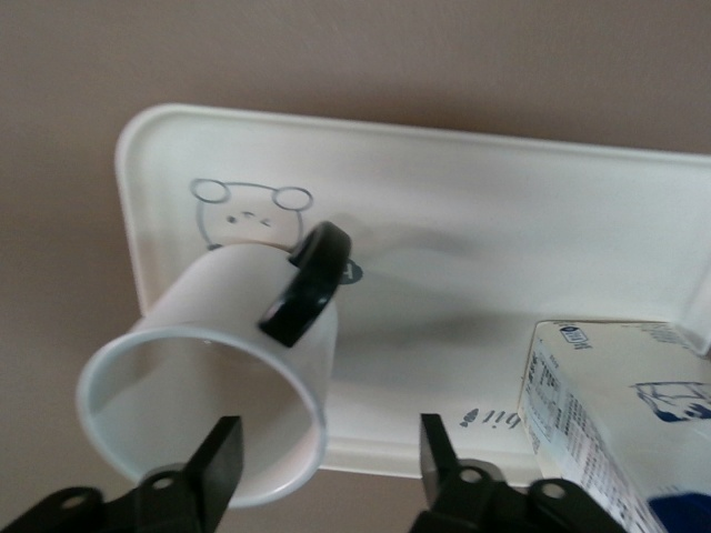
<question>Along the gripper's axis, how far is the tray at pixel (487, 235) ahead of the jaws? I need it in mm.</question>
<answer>64</answer>
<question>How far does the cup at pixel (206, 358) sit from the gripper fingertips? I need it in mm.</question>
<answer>109</answer>
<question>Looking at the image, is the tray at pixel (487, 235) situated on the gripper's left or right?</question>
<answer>right</answer>
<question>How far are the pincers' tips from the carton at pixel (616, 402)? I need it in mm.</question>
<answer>121</answer>
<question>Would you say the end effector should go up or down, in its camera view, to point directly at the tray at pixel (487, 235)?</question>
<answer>up</answer>
